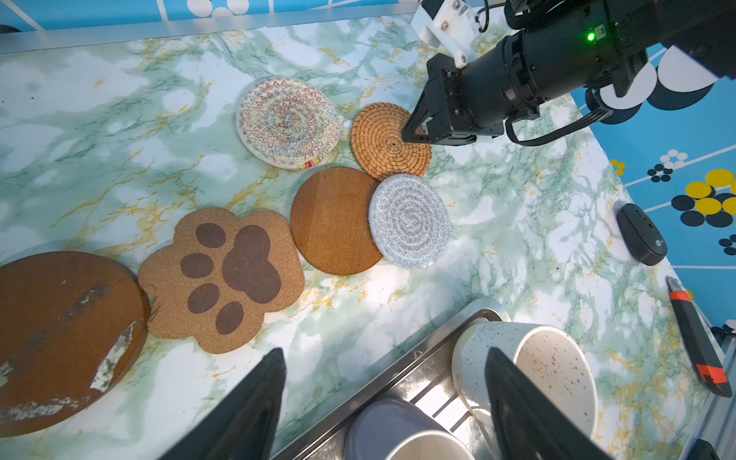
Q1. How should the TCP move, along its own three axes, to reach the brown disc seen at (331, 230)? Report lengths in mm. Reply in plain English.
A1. The hand-frame displacement from the fingertips to the brown disc seen at (331, 230) is 50 mm to the left, 44 mm down and 168 mm forward.

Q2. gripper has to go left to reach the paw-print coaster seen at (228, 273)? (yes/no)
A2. yes

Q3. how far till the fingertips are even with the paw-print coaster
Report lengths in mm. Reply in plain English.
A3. Something like 120 mm.

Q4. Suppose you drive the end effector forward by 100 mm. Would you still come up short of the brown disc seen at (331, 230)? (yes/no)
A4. yes

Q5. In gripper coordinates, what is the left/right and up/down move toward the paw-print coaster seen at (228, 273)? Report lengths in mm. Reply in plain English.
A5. Go 134 mm to the left and 58 mm down.

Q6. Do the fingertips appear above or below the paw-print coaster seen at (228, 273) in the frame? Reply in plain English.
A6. The fingertips appear below the paw-print coaster seen at (228, 273) in the frame.

